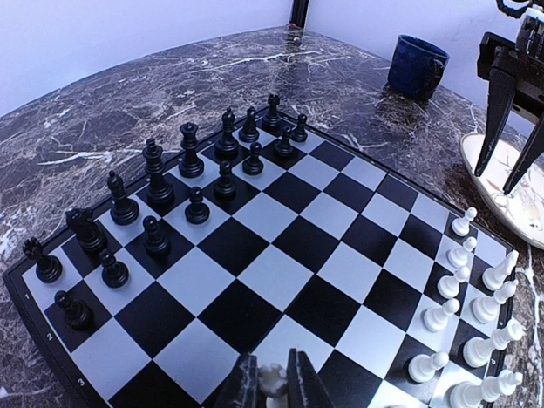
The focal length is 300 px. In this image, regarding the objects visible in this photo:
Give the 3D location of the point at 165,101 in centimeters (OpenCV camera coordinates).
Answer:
(-12.2, -11.8, 31.6)

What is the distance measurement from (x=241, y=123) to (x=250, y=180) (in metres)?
0.080

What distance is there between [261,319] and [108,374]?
83 millimetres

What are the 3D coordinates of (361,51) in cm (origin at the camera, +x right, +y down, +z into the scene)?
(19.4, -32.9, 57.3)

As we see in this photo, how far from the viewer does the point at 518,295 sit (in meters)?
0.188

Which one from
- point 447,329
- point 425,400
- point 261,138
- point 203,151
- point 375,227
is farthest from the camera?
point 261,138

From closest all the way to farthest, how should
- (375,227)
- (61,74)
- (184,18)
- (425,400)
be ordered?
(425,400), (375,227), (61,74), (184,18)

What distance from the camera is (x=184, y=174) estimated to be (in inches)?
8.17

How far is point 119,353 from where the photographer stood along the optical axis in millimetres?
120

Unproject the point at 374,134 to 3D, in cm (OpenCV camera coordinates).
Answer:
(11.6, -7.9, 32.1)

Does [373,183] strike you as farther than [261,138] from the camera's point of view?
No

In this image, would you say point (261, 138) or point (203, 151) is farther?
point (261, 138)

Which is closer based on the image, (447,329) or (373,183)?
(447,329)

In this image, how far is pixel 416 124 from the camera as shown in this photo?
0.361 metres

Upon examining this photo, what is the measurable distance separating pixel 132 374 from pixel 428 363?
145mm

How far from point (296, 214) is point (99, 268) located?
128 mm

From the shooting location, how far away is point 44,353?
0.360ft

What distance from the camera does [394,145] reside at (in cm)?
31.3

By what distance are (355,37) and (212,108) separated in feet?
1.809

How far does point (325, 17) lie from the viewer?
0.681 m

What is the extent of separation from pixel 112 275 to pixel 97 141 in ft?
0.568

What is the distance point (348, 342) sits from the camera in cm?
14.1

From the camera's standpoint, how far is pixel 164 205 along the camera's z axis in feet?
0.618
